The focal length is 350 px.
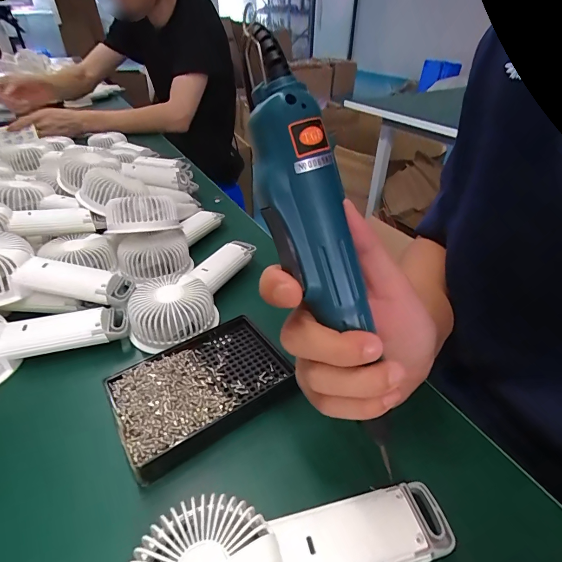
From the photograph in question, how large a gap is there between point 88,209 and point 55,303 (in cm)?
13.5

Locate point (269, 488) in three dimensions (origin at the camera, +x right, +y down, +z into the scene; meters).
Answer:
(-0.010, 0.169, 0.286)

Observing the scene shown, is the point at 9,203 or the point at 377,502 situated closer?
the point at 377,502

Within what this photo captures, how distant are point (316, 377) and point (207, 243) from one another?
1.142ft

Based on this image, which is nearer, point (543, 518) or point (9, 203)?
point (543, 518)

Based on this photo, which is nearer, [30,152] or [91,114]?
[30,152]

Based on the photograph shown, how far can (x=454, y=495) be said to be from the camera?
0.827 ft

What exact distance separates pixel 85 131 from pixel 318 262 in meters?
0.947

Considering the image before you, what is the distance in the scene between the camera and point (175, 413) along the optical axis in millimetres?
264

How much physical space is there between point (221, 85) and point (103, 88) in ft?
1.399

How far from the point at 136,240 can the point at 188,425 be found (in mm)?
242

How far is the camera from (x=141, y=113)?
87.8 cm

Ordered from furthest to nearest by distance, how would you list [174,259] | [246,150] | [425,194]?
[246,150]
[425,194]
[174,259]

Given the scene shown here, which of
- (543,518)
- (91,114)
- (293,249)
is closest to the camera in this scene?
(293,249)

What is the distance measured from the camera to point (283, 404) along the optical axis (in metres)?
0.298

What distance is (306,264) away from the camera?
7.08 inches

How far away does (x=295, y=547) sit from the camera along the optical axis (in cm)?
19.1

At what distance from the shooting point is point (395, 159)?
4.416 ft

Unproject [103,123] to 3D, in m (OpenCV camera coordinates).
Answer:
(-0.445, -0.395, 0.884)

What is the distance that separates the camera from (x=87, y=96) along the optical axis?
1039mm

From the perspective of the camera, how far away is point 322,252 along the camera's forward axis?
0.178m

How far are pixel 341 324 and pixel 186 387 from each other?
162 mm

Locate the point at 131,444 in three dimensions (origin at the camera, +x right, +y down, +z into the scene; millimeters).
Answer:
(-105, 114, 246)
